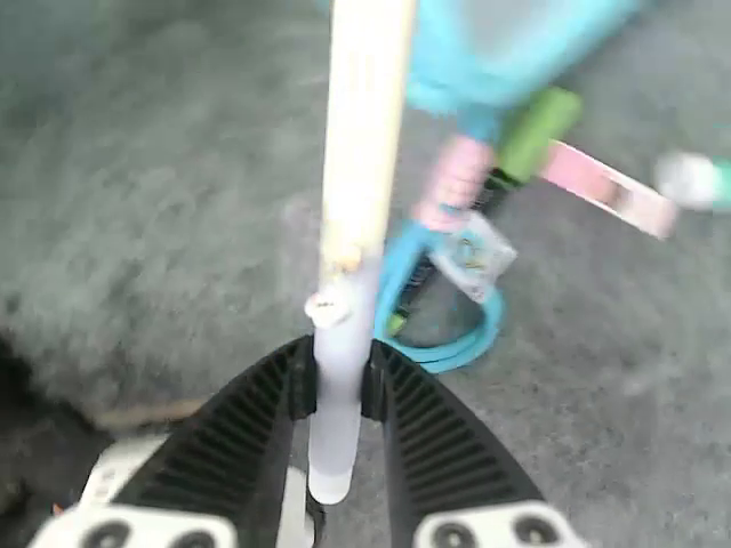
**Question:** Okay, point (123, 73) versus point (492, 351): which one's closer to the camera?
**Answer:** point (123, 73)

**Question:** Any idea how far point (492, 351) is from the pink strip at (599, 182), in inches?
**Answer:** ~3.4 in

**Question:** How far off is the pink strip at (599, 182) from whoever took this picture, in inches?
**Answer:** ~8.3 in

**Question:** Looking at this photo, what's the depth of point (223, 43), in inches?
**Answer:** ~7.8 in

**Question:** Which lies at a shorter distance from the camera: point (682, 255) or point (146, 22)?
**Answer:** point (146, 22)

**Question:** Can you tell how far point (270, 177) is from the camera, in inches?
**Answer:** ~8.3 in

**Question:** Tell me the distance from the viewpoint to point (300, 446). Report lengths in inches.
**Answer:** ~9.3 in

